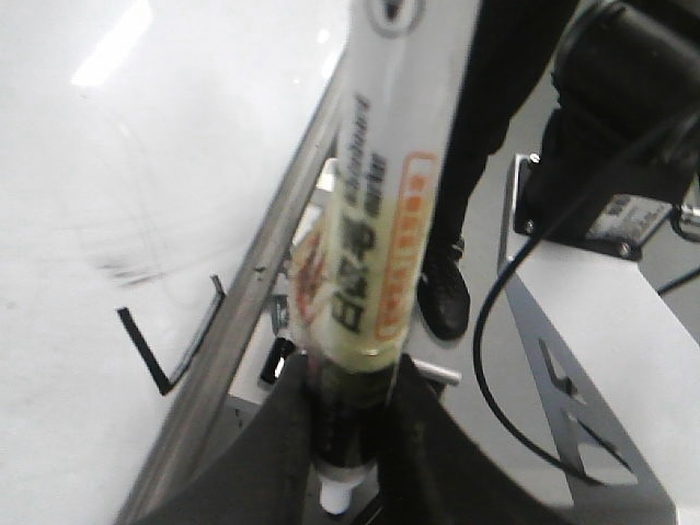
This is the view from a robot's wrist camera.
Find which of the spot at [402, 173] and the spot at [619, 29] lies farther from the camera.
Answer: The spot at [619, 29].
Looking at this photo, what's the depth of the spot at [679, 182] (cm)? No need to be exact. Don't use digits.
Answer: Thirty-six centimetres.
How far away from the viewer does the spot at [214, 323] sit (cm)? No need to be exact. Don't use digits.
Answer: Twenty-four centimetres.
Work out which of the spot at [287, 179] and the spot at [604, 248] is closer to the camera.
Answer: The spot at [287, 179].
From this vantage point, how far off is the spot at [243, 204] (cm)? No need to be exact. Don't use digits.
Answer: Twenty-six centimetres.
